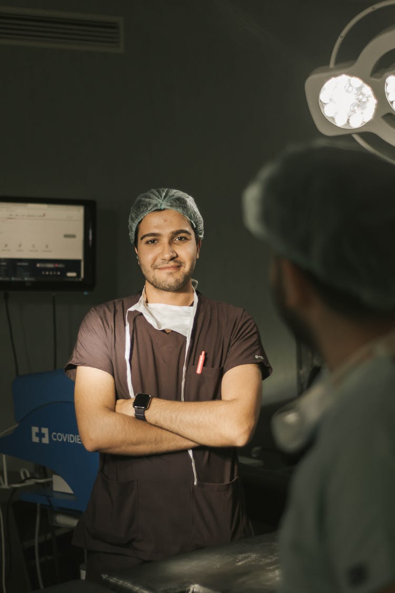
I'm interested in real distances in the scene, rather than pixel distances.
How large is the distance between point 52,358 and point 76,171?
855 millimetres

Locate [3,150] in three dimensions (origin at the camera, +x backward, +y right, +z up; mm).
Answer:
(-2789, -856, 645)

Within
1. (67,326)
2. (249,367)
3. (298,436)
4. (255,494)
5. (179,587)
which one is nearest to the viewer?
(298,436)

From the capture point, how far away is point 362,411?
0.59 metres

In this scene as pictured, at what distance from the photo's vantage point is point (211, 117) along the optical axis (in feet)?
10.1

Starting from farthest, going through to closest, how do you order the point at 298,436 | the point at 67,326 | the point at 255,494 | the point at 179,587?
the point at 67,326 → the point at 255,494 → the point at 179,587 → the point at 298,436

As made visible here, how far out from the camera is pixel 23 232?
8.58ft

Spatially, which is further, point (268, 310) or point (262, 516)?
point (268, 310)

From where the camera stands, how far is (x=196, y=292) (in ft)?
6.31

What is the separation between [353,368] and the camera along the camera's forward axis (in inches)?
26.1

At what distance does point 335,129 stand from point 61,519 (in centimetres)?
152

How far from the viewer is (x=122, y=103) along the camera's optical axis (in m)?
2.93

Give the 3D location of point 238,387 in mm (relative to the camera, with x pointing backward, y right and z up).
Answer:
(-1703, 112, -246)

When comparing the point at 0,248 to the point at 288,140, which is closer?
the point at 0,248

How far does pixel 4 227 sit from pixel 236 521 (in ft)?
5.13

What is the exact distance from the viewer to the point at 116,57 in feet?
9.58

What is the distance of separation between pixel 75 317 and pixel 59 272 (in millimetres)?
269

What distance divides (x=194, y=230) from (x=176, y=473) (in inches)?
28.7

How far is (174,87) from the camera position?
3.02 meters

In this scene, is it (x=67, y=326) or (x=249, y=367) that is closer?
(x=249, y=367)

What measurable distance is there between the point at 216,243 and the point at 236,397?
1.48 meters

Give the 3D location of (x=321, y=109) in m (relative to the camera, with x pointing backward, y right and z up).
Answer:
(-1.70, 0.33, 0.50)

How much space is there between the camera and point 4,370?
2.78 metres
